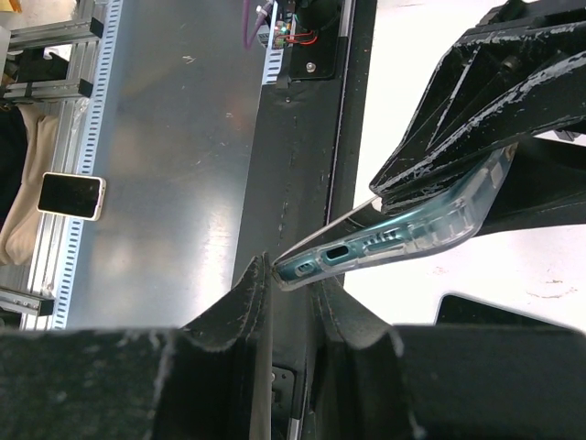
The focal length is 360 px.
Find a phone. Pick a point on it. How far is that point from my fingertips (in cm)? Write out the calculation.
Where the fingertips would meet: pixel (290, 265), depth ≈ 14.9 cm
Phone: pixel (68, 194), depth ≈ 64.1 cm
Ahead = object depth - fingertip depth = 64.1 - 14.9 = 49.2 cm
Right of the fingertips ≈ -41.0 cm
Down from the fingertips ≈ -6.8 cm
Straight-line distance = √(ahead² + right² + down²) = √(49.2² + (-41.0)² + (-6.8)²) = 64.4 cm
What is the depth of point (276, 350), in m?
0.478
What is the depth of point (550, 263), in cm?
38.4
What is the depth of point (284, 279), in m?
0.128
